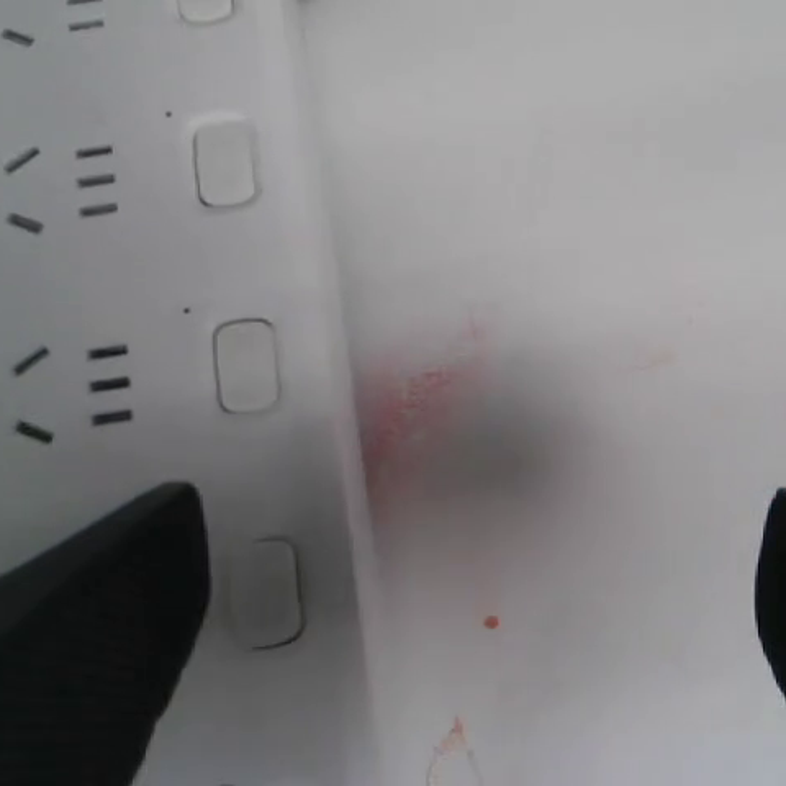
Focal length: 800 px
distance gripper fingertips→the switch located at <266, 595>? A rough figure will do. The gap is 5 cm.
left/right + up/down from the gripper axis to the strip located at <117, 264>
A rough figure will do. It's 7 cm to the left and 4 cm up in the gripper's frame.
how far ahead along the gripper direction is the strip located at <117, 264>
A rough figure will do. 5 cm or so.
